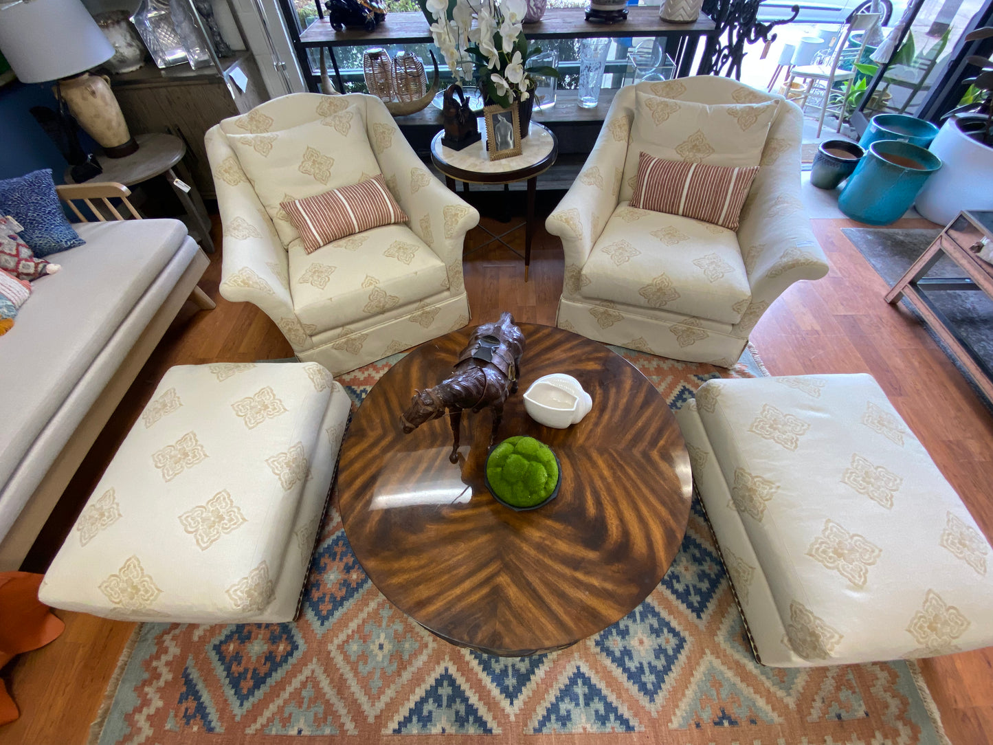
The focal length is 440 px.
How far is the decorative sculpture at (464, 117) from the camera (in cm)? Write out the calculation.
Endpoints: (456, 83), (456, 150)
Actual size ≈ 29.9 cm
Size in the image = 150 − 83 = 67 px
Distance = focal length × actual size / size in the image = 440 × 29.9 / 67 = 196.4 cm
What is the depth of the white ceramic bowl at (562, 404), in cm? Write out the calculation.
Endpoints: (524, 400), (592, 400)
Actual size ≈ 18.4 cm
Size in the image = 592 − 524 = 68 px
Distance = focal length × actual size / size in the image = 440 × 18.4 / 68 = 119.1 cm
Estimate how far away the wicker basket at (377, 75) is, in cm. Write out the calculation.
Endpoints: (379, 48), (385, 103)
Actual size ≈ 27.0 cm
Size in the image = √((385 − 379)² + (103 − 48)²) = 55 px
Distance = focal length × actual size / size in the image = 440 × 27.0 / 55 = 216.0 cm
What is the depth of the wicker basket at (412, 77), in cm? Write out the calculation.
Endpoints: (405, 51), (414, 100)
Actual size ≈ 24.5 cm
Size in the image = √((414 − 405)² + (100 − 51)²) = 50 px
Distance = focal length × actual size / size in the image = 440 × 24.5 / 50 = 215.6 cm
